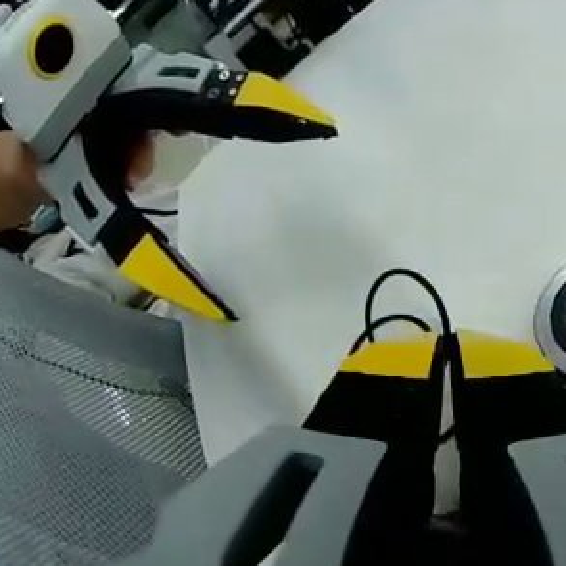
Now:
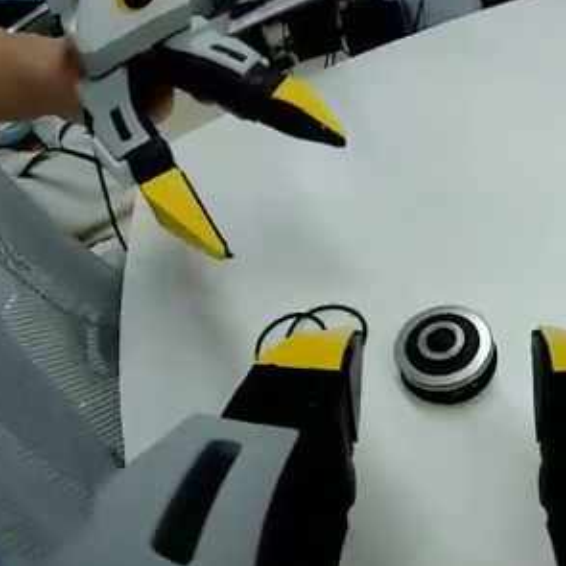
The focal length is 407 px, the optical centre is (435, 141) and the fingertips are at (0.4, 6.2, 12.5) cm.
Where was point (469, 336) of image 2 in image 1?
out of view
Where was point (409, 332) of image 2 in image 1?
[551, 303]
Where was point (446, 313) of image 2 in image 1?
out of view
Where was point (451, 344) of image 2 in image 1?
out of view
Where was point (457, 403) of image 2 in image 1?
out of view
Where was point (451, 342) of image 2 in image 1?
out of view
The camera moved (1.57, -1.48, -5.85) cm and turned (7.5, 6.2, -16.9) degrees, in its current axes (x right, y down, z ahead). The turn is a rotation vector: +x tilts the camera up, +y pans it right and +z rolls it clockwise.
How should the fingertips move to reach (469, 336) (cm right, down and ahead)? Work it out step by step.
In image 1: out of view, so can't triangulate
Estimated depth ≈ 15.3 cm
Right of the camera ≈ 1.4 cm
Down from the camera ≈ 8.0 cm
From the fingertips = (right, down, depth) - fingertips = (1.4, 8.0, 15.3) - (0.4, 6.2, 12.5) = (1.0, 1.8, 2.8) cm
Would the fingertips close on that exact spot? no
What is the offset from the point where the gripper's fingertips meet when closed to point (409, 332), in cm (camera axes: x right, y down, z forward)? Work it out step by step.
In image 1: (551, 303)
Lens distortion: significant, but it mostly cancels in the depth
Without the rotation = (551, 303) rotated by (-7.5, -6.2, 16.9) degrees = (449, 386)
Parallax in y = 386 - 332 = 54 px
Pixels from centre = 386 - 141 = 245 px
Depth = (focal length * move down - pixels from centre * move ahead) / parallax = (407 * (-1.48) - 245 * (-5.85)) / 54 = (-602.36 - (-1433.25)) / 54 = 830.89 / 54 = 15.4 cm
Right of the camera ≈ -1.1 cm
Down from the camera ≈ 7.9 cm
From the fingertips = (right, down, depth) - fingertips = (-1.1, 7.9, 15.4) - (0.4, 6.2, 12.5) = (-1.5, 1.7, 2.9) cm
Would the fingertips close on that exact spot? no
